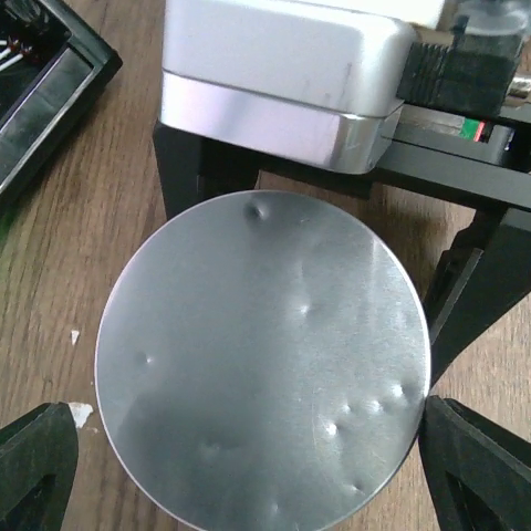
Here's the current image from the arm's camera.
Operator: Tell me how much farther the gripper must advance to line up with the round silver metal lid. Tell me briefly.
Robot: Something like 1.4 centimeters.
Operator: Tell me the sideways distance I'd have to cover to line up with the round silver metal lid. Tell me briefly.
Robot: 0.4 centimeters right, more or less.
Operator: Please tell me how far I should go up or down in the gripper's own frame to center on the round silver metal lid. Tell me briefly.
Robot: 0.9 centimeters up in the tool frame.
